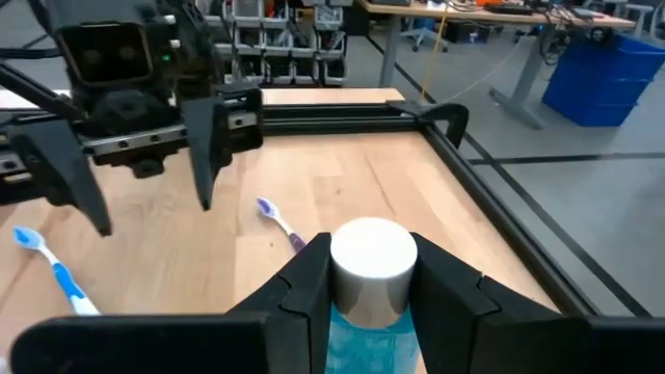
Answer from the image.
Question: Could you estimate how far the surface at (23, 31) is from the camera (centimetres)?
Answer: 270.6 centimetres

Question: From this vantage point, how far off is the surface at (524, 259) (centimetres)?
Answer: 35.5 centimetres

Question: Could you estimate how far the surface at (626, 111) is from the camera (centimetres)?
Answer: 269.6 centimetres

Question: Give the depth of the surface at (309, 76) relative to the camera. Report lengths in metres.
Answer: 2.109 metres

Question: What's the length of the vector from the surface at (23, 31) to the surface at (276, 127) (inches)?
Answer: 136.9 inches

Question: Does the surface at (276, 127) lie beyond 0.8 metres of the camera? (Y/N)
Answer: N

